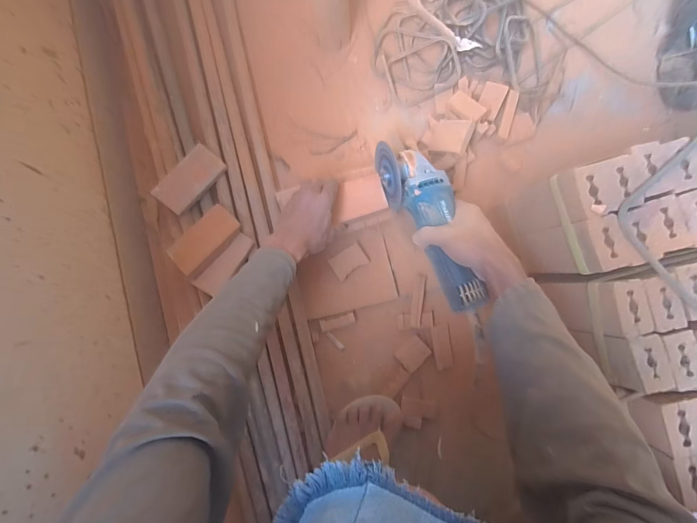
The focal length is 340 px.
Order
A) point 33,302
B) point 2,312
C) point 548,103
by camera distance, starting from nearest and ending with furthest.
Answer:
point 2,312 → point 33,302 → point 548,103

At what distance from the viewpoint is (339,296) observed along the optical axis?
1.979 ft

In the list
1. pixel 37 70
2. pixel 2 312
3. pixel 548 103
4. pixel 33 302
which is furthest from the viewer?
pixel 548 103

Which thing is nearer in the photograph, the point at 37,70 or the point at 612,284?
the point at 612,284

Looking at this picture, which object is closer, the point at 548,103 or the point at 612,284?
the point at 612,284

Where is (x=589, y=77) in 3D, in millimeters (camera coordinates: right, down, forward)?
(443, -339, 624)

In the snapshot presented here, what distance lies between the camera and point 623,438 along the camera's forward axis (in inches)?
11.66

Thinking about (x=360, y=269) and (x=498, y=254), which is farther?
(x=360, y=269)

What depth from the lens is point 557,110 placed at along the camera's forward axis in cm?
63.8

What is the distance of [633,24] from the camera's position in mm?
640

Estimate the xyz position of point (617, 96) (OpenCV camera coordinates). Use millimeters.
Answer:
(503, -308, 634)

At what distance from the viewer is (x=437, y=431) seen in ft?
2.005

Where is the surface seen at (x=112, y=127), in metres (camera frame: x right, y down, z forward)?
(-0.407, -0.229, 0.584)

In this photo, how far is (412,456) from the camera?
24.01 inches

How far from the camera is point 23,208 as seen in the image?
0.380 metres

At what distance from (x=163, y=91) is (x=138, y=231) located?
252 mm

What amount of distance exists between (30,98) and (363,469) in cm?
57.4

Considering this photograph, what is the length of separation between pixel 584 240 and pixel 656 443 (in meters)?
0.253

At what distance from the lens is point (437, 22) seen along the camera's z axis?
0.608 metres

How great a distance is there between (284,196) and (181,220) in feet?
0.598

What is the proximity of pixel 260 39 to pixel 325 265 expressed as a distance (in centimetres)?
44.4

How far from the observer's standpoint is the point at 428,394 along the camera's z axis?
0.609 metres

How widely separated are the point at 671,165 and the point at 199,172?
655 mm
